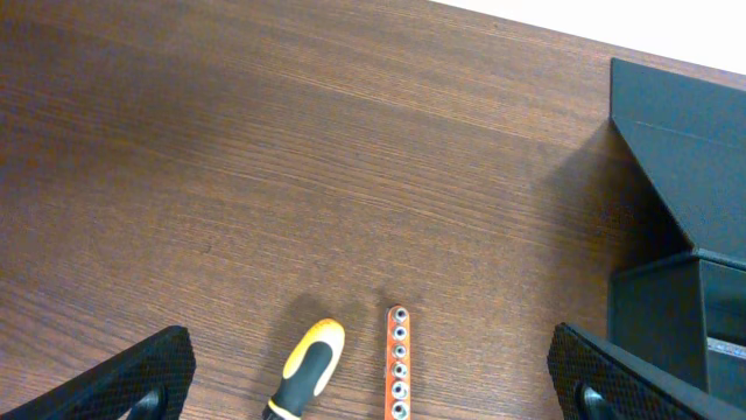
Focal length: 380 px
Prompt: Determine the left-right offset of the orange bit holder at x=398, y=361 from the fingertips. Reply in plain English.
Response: Maybe 0.017m right.

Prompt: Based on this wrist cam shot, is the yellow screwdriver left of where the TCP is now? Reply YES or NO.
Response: YES

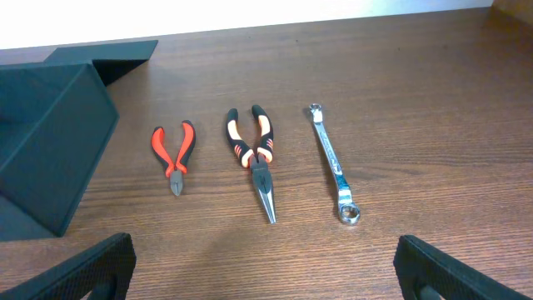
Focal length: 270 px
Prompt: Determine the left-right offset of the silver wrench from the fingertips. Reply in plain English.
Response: Maybe 0.070m right.

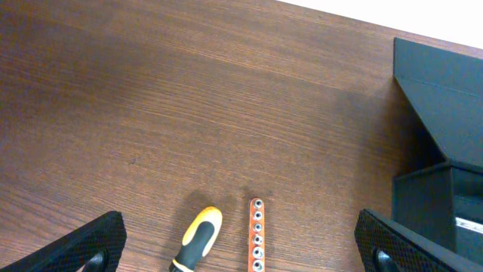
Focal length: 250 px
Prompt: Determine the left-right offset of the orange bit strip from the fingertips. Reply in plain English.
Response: Maybe 0.016m right.

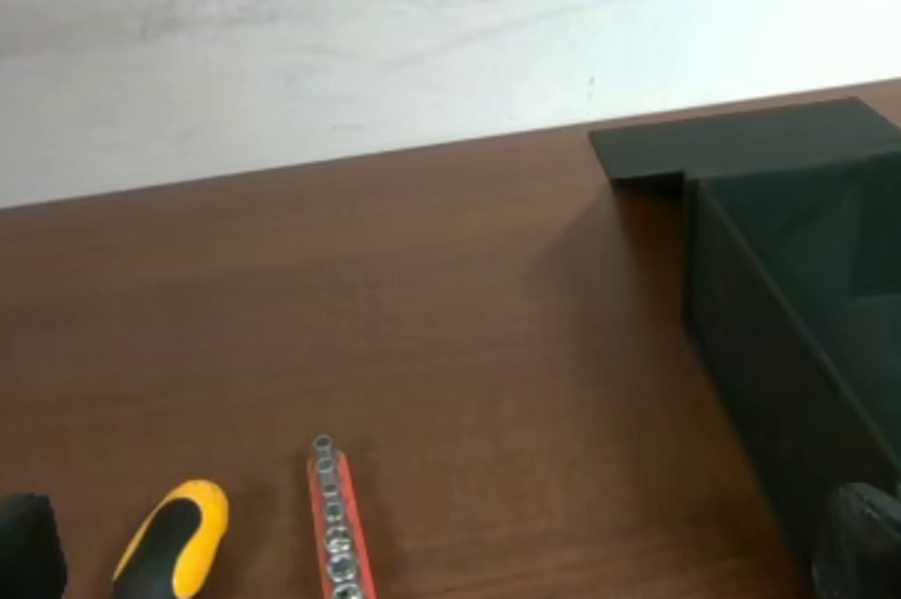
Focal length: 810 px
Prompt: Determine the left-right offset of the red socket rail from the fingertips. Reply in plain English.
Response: Maybe 0.033m left.

